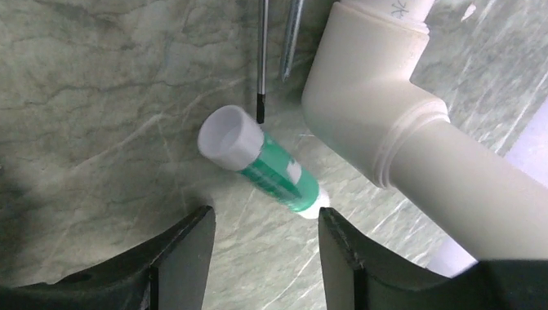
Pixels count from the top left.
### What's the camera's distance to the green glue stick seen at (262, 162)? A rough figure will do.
Approximately 5 inches.

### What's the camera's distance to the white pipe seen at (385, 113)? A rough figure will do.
Approximately 4 inches.

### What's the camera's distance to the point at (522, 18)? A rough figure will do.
Approximately 8 inches.

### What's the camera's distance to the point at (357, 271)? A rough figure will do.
Approximately 3 inches.

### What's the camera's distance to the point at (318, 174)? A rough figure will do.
Approximately 7 inches.

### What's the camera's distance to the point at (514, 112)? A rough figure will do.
Approximately 11 inches.

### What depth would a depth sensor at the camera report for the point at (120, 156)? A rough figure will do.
Its depth is about 5 inches.

